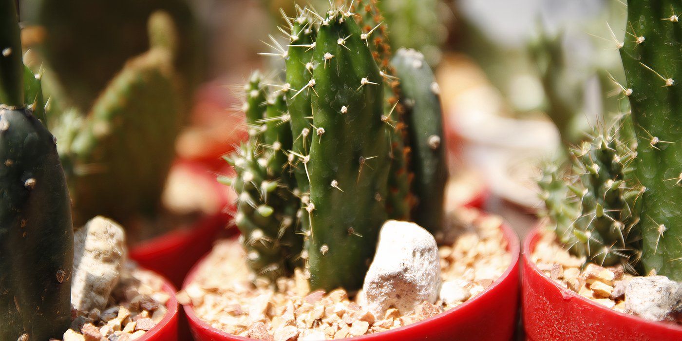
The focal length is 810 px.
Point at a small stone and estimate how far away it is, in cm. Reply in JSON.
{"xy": [96, 262], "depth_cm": 23.5}
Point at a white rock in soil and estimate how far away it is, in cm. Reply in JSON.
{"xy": [402, 269], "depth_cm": 22.0}
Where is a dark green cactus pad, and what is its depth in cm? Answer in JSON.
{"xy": [346, 157], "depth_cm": 22.2}
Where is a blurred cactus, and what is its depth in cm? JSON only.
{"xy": [125, 132], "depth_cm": 31.1}
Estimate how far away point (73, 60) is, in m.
0.34
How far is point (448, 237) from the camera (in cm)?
26.2
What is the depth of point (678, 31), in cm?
20.5
